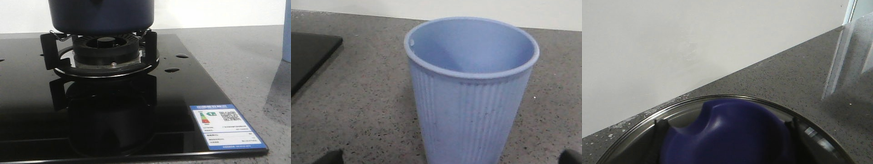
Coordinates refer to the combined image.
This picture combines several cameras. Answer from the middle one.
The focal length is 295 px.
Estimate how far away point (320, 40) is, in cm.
38.9
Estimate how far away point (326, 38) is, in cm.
39.3
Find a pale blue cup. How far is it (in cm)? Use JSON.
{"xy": [470, 101], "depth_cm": 15.6}
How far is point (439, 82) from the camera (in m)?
0.151
